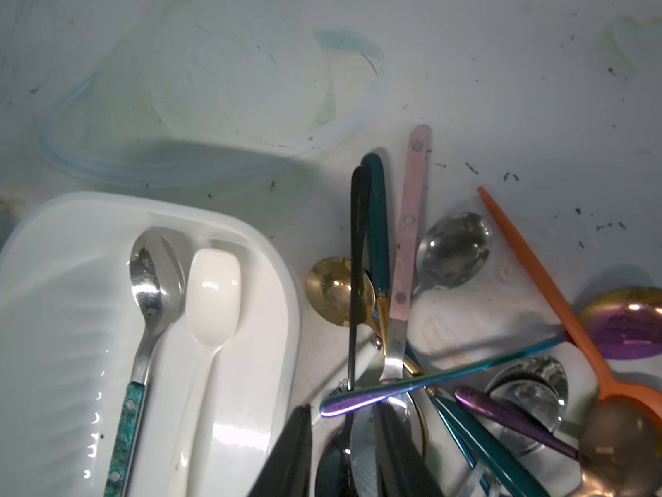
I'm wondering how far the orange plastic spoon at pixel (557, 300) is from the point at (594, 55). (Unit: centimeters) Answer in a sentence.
The direct distance between the point at (594, 55) and the orange plastic spoon at pixel (557, 300) works out to 15.5 cm.
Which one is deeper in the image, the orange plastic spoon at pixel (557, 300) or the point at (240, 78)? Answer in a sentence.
Given the point at (240, 78) and the orange plastic spoon at pixel (557, 300), the farther one from the lens is the point at (240, 78).
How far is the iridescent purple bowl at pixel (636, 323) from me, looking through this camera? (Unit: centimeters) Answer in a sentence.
The estimated depth of the iridescent purple bowl at pixel (636, 323) from the camera is 15.1 cm.
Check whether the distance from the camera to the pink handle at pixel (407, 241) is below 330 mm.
Yes
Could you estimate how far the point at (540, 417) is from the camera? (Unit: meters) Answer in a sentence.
Looking through the camera, the point at (540, 417) is about 0.157 m away.
